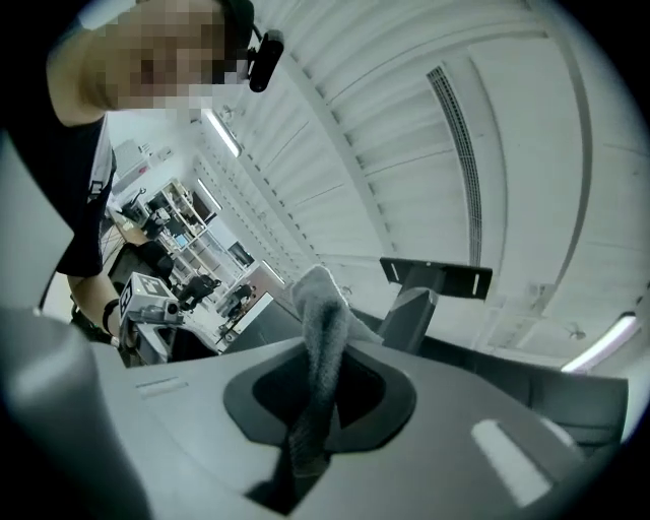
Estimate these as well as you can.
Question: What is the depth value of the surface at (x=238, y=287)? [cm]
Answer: approx. 492 centimetres

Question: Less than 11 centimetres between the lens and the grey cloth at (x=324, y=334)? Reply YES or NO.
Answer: YES

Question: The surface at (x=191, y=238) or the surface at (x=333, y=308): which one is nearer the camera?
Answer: the surface at (x=333, y=308)

